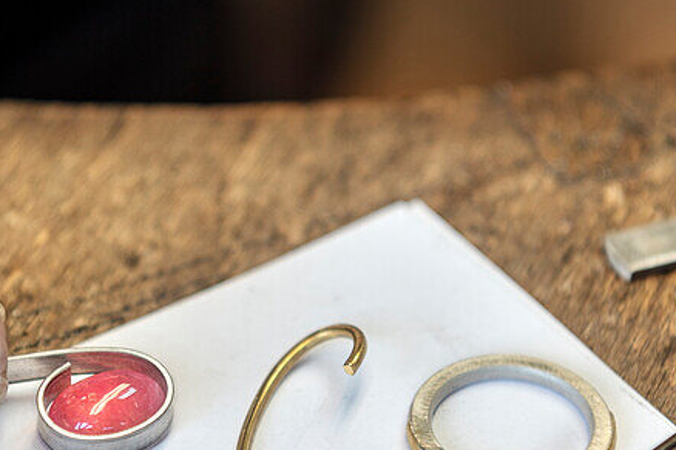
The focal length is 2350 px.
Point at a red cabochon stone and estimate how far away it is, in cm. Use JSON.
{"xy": [107, 402], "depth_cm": 26.1}
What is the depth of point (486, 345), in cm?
27.0
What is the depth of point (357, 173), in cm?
30.4
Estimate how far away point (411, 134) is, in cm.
31.0
